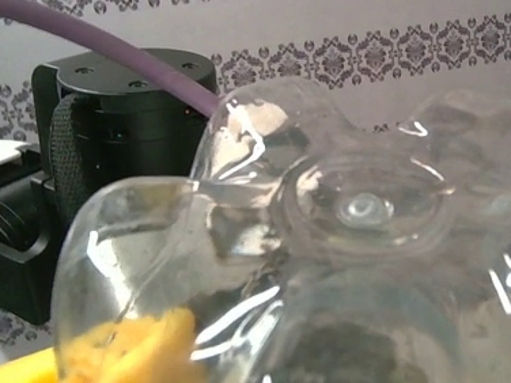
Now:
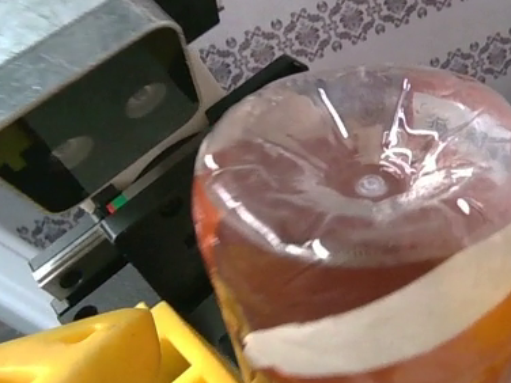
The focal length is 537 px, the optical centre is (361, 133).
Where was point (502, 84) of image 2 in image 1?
hidden
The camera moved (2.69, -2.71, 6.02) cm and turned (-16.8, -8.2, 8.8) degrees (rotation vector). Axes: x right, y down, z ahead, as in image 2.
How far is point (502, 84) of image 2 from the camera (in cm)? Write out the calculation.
Same point in image 1: hidden, so can't triangulate
Depth: about 78.3 cm
